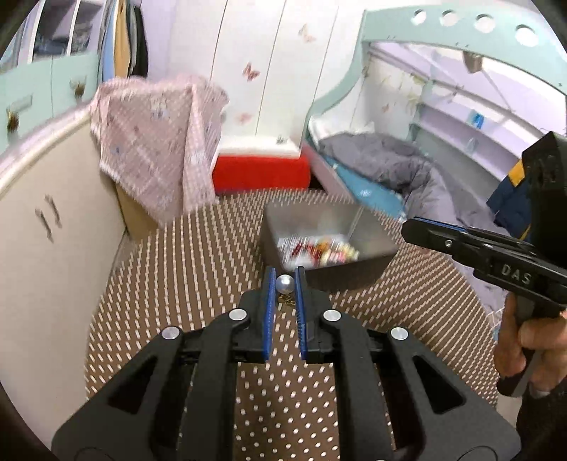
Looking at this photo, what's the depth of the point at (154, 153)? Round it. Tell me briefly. The range from the camera to the point at (154, 153) is 77 centimeters.
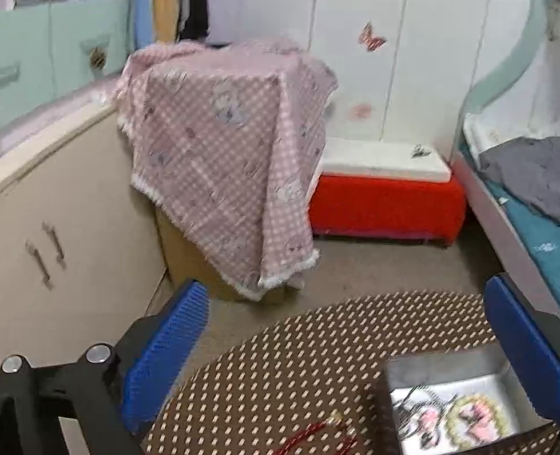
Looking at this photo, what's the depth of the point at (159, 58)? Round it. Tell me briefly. The range from the camera to the point at (159, 58) is 92 centimeters.
